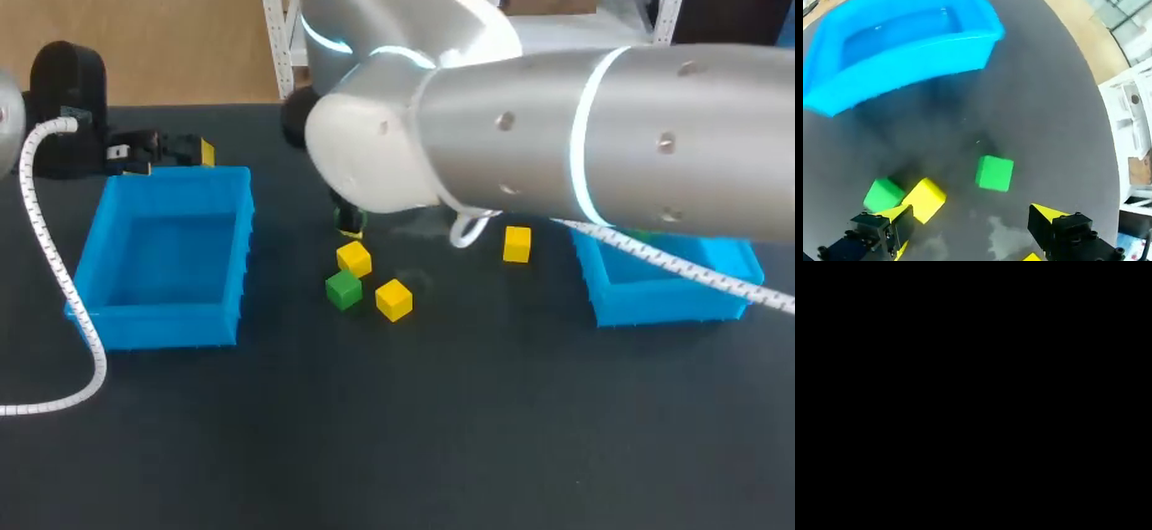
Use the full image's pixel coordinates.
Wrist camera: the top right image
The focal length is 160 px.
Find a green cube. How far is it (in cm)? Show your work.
Pixel: (995, 173)
Opposite edges: (991, 189), (997, 157)
Span in pixels = √((997 - 991)² + (189 - 157)²) = 33 px
Physical span ≈ 3.1 cm
Distance = focal length × physical span / span in pixels = 160 × 3.1 / 33 = 15.0 cm
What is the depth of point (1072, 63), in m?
0.21
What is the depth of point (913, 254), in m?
0.15
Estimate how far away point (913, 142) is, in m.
0.16
